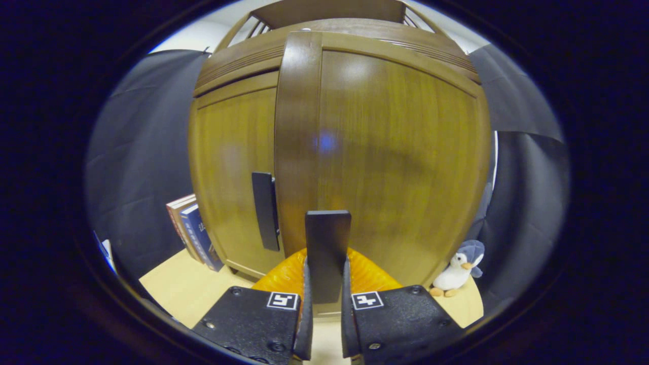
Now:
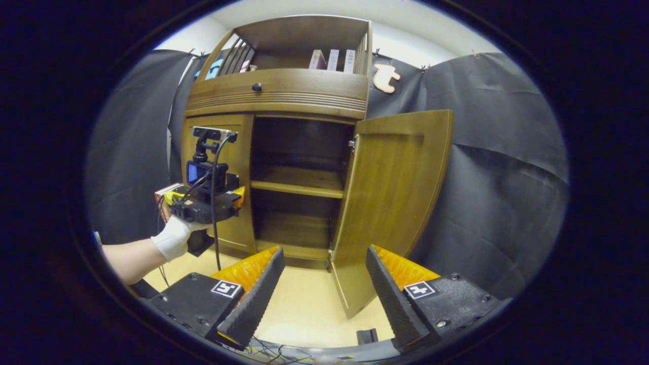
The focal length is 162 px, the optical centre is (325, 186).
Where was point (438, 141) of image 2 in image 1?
moved
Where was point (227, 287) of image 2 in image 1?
on the gripper
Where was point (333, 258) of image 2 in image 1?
hidden
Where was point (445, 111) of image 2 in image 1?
moved
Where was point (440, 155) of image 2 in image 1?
moved
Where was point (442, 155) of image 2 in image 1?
moved
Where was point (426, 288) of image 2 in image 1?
on the gripper
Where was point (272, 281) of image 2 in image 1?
on the gripper
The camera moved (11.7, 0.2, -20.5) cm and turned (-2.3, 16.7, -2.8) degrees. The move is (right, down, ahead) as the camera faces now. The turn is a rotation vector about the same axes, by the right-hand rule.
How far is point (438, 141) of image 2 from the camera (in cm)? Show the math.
Same point in image 1: it moved, so can't triangulate
Depth ≈ 13.5 cm
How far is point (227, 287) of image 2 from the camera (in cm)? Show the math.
Same point in image 1: it moves with the camera, so can't triangulate
Depth ≈ 6.4 cm
